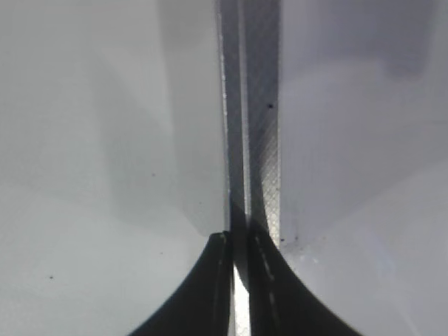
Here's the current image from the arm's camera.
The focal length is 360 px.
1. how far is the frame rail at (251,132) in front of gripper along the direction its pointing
Approx. 1.2 cm.
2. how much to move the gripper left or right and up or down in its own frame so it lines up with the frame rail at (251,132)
Right: 0.4 cm, then up: 4.0 cm.
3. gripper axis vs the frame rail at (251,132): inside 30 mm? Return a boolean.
false
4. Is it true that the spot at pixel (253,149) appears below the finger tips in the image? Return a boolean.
False.
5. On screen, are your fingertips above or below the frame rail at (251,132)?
Below.
